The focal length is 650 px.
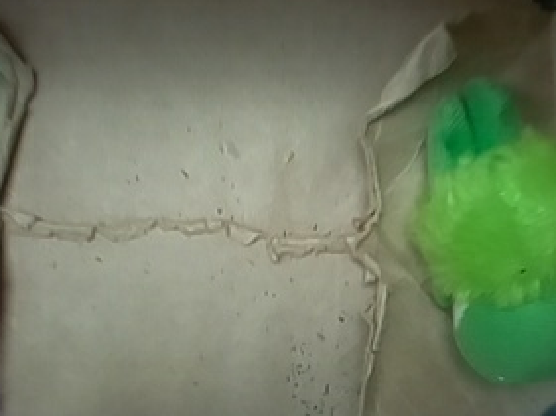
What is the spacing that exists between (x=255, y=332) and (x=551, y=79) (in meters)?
0.105

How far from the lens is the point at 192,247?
17.8cm

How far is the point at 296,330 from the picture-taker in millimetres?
177

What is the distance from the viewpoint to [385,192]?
17.9 cm

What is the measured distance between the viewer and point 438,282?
0.167 meters

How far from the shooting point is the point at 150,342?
0.174 meters

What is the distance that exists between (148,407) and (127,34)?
0.337 feet

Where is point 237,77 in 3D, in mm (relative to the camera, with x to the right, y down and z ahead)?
(-11, -36, 183)

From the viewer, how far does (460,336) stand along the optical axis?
16.3cm

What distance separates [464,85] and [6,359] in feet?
0.468

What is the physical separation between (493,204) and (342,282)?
4.7 centimetres

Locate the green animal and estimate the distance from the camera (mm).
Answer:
(513, 235), 152 mm

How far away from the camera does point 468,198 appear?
156 millimetres

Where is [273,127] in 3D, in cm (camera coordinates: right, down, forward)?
(-0.1, -2.3, 18.2)

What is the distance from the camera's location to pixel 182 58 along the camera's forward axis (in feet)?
0.600
